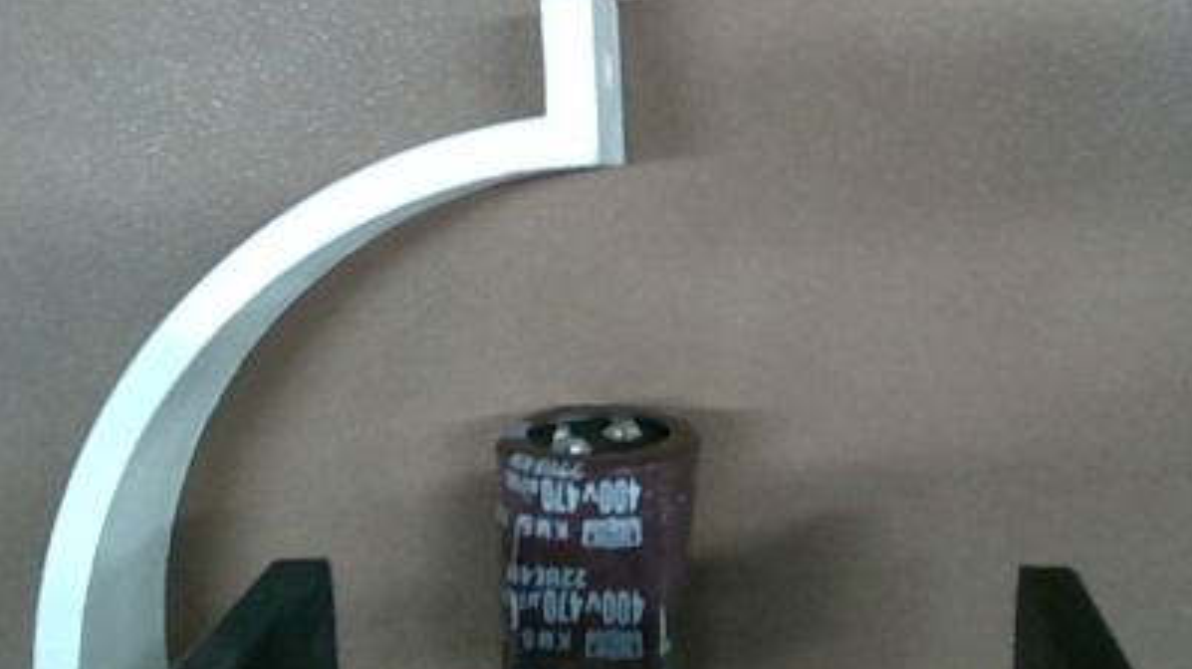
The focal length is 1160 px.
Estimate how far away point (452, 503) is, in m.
0.186
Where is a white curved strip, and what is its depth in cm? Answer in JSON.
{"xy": [103, 580], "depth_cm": 16.5}
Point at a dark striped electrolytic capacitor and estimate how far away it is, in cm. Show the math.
Position in the image: (596, 479)
Opposite edges: (506, 645), (673, 645)
Span in the image = 673 - 506 = 167 px
Actual span ≈ 2.3 cm
Distance = focal length * actual span / span in the image = 1160 * 2.3 / 167 = 16.0 cm
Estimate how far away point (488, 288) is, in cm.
18.3
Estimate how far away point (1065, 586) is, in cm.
14.2
